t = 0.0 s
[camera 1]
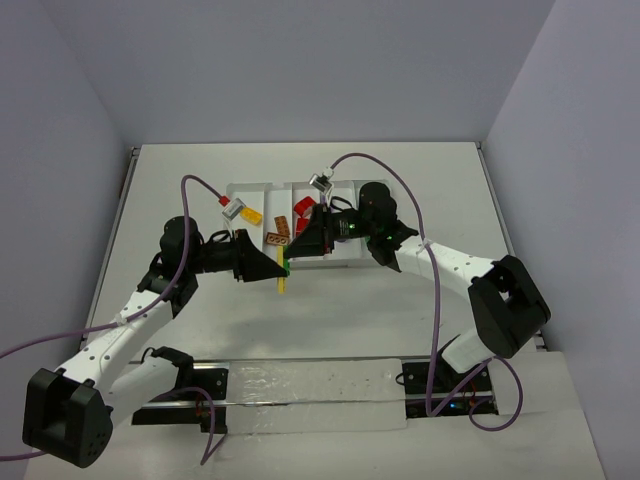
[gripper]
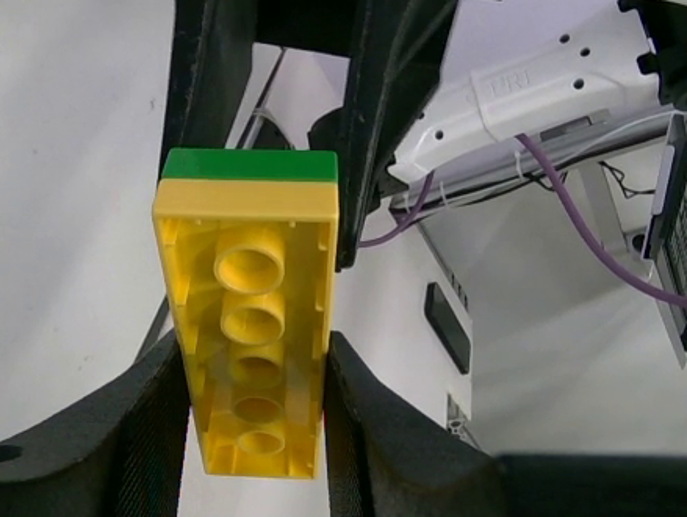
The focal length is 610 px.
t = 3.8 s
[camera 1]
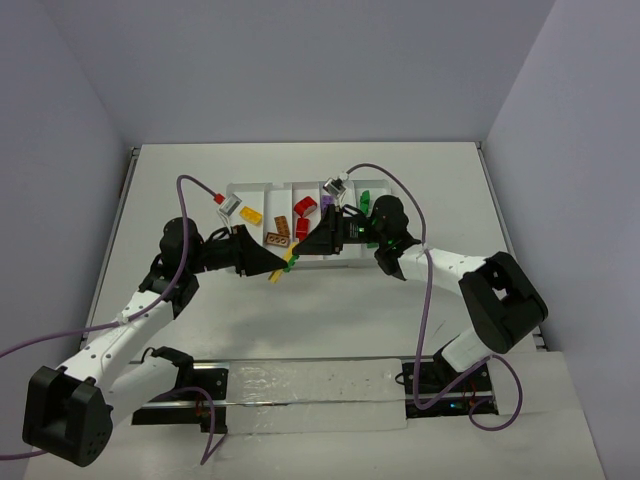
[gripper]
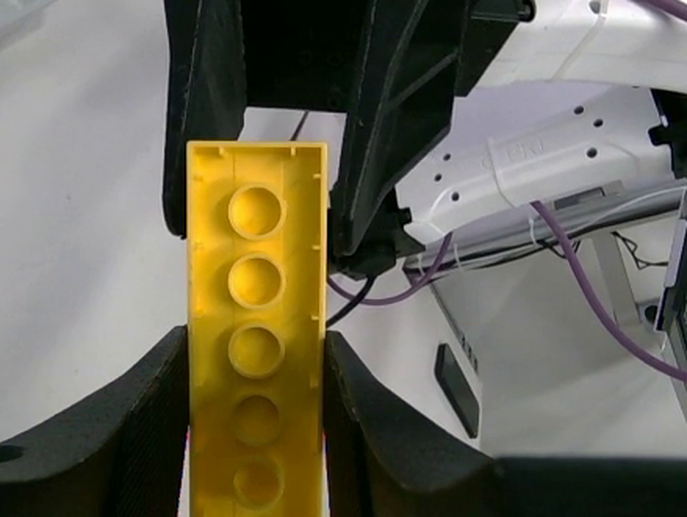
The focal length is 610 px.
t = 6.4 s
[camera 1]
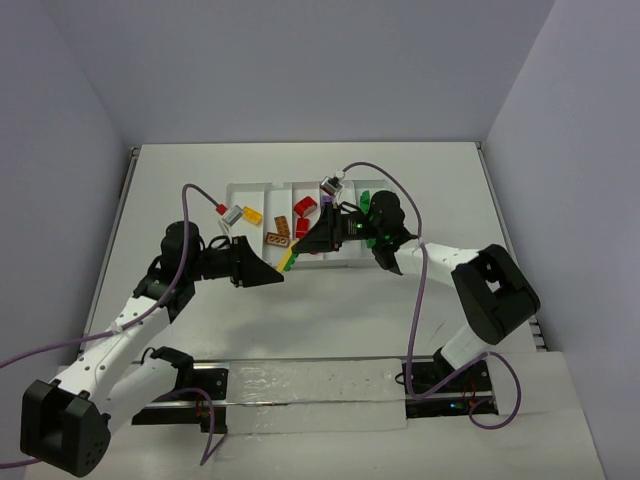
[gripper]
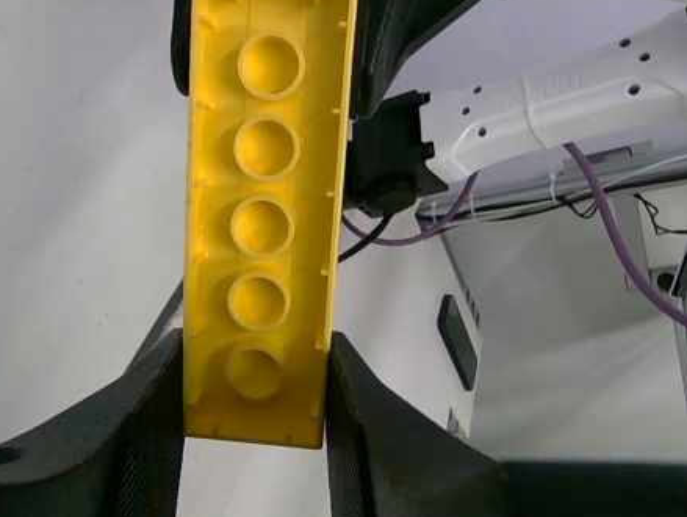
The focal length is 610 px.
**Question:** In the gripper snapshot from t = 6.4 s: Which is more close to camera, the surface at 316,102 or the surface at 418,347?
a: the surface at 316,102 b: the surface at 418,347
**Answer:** a

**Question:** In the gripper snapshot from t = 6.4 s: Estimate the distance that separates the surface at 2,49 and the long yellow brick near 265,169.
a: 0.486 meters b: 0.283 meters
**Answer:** b

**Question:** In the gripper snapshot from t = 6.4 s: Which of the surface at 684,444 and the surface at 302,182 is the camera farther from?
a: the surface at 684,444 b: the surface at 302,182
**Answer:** a

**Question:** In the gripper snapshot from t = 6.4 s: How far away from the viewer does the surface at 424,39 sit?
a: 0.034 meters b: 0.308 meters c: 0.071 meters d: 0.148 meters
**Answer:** d

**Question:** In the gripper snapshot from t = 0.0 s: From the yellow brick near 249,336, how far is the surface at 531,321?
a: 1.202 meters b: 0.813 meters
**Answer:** a

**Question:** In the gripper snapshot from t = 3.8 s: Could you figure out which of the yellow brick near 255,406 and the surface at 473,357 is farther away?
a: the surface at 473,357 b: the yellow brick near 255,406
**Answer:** a

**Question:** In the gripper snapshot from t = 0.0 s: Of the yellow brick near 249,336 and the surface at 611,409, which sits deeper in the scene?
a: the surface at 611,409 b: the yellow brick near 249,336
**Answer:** a

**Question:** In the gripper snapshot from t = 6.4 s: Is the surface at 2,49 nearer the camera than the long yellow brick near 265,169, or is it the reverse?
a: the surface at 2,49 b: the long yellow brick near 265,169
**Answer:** b

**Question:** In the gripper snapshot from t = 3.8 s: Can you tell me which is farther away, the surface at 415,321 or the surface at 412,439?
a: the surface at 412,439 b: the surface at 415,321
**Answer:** b

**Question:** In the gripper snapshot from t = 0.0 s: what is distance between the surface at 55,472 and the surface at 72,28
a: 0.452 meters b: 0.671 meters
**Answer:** a

